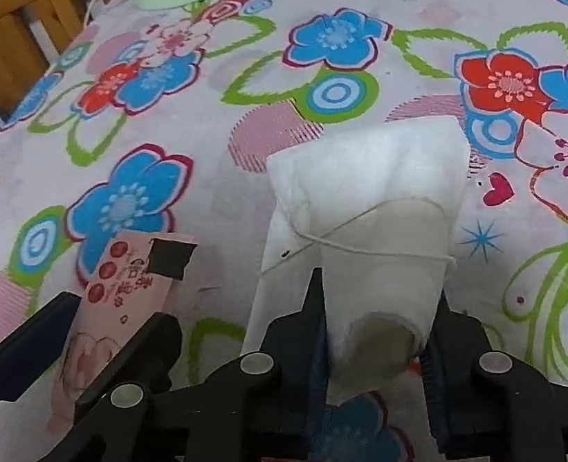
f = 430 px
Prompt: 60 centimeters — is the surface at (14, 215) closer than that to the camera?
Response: yes

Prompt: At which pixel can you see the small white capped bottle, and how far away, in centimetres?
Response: not visible

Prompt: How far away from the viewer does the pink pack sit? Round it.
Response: ~15 centimeters

